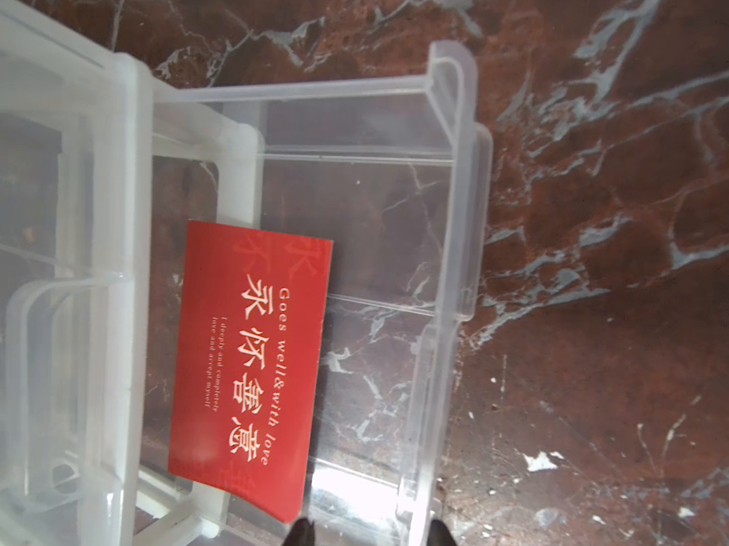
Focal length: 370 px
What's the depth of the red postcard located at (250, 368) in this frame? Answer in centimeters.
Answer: Its depth is about 21 centimeters.
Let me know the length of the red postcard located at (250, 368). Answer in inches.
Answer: I'd say 6 inches.
